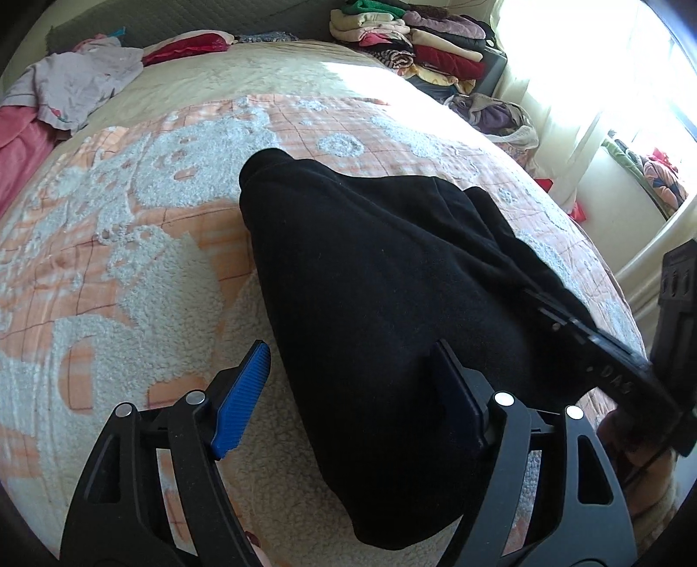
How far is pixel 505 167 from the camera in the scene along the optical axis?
405 mm

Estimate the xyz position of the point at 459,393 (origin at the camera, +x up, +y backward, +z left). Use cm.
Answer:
(-3.9, -7.9, -3.8)

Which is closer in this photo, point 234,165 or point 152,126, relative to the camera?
point 234,165

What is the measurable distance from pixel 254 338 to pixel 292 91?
0.512 meters

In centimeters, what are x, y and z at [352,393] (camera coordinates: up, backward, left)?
(-4.6, -10.1, -0.2)

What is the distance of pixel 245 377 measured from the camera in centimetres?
8.9

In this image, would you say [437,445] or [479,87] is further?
[479,87]

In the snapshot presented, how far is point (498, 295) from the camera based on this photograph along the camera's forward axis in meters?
0.146

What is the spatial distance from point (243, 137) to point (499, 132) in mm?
1341

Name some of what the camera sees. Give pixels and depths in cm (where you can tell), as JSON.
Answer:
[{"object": "lilac garment", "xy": [73, 87]}, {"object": "black garment", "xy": [370, 279], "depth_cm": 13.4}]

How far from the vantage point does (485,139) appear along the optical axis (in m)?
0.487

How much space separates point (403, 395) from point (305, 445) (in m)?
0.068

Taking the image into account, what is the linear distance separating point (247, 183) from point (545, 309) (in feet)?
0.720

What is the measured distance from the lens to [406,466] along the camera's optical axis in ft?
0.278

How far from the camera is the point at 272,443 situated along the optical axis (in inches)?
4.84

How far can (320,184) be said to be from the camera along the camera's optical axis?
17.4cm

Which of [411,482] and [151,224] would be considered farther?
[151,224]

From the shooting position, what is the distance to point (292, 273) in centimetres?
13.3
